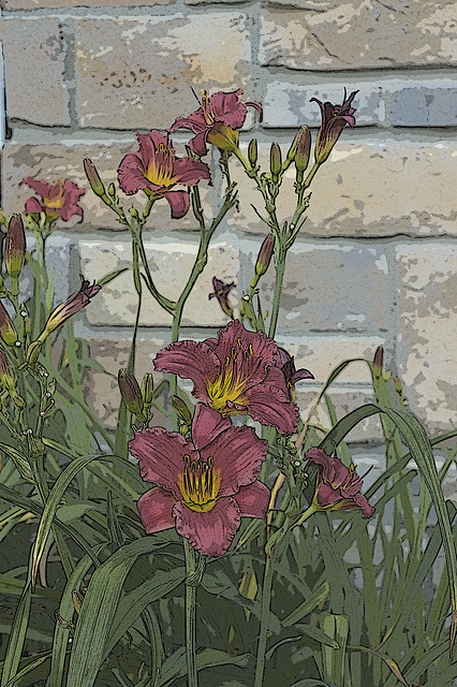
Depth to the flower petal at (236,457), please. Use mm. 798 mm or so.
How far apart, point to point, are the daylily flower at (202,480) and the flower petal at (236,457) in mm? Roughly 29 mm.
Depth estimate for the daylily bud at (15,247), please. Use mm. Maybe 950 mm.
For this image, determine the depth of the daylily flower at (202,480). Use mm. It's about 795 mm away.
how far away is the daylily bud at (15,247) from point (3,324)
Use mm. My estimate is 93 mm.
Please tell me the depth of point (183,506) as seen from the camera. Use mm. 783 mm from the camera.
